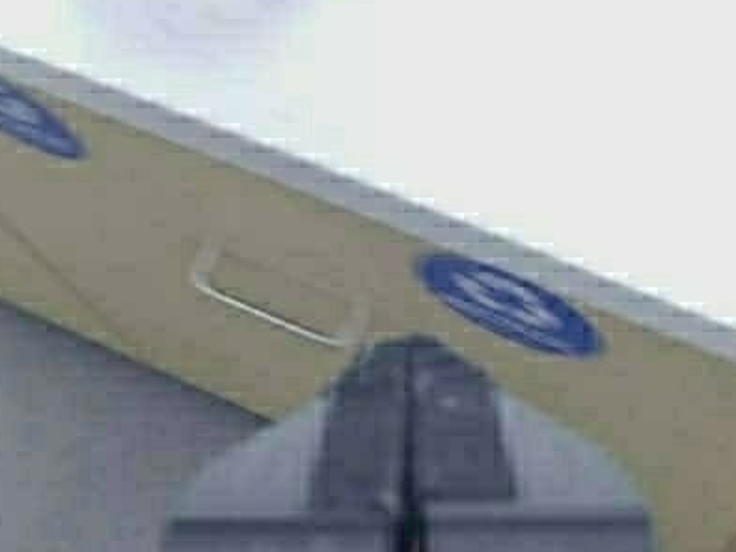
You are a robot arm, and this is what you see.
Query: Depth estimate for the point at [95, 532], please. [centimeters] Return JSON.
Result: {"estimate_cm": 132}
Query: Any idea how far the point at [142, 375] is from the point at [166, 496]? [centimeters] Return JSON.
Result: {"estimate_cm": 14}
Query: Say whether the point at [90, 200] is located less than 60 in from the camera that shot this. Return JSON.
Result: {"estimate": true}
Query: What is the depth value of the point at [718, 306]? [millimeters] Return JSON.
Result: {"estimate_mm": 395}
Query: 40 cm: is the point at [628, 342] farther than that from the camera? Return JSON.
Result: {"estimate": true}
